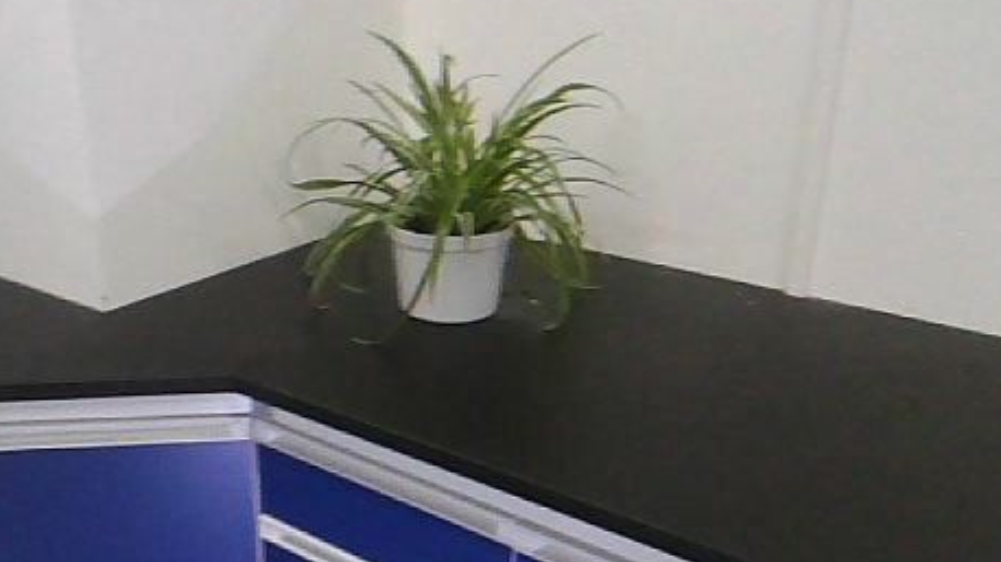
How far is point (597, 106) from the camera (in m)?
1.65
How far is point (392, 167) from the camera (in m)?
1.40
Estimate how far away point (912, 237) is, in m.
1.45
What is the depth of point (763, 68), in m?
1.50
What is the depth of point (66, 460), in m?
1.36
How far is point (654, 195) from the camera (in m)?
1.64
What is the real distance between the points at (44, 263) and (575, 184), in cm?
81.8
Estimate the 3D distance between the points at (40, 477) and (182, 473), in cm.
17.8
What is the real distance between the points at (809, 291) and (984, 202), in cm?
25.5
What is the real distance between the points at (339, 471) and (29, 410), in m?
0.39
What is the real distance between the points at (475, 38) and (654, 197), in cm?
39.8
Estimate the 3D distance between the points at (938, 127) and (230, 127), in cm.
98.5
